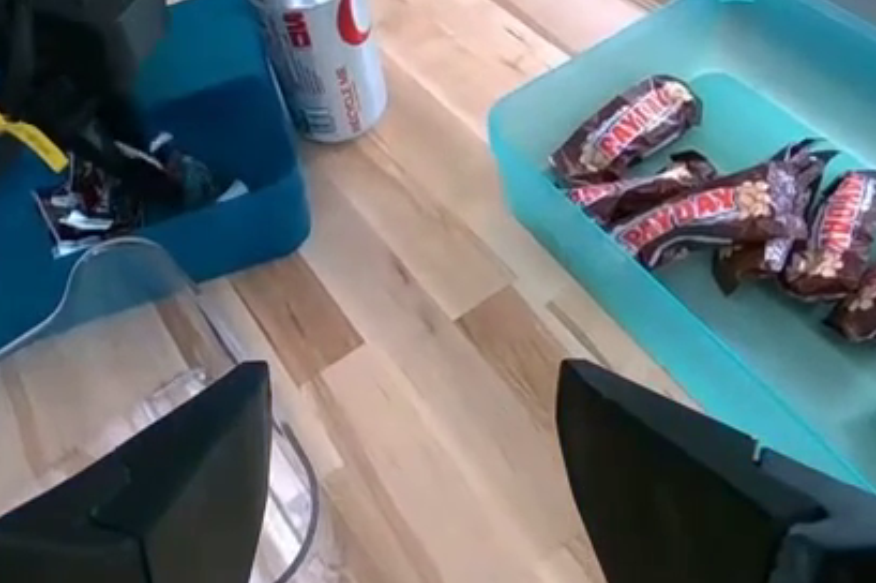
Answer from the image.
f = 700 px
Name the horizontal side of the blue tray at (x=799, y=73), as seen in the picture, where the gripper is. left
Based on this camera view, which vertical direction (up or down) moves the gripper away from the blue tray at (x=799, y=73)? down
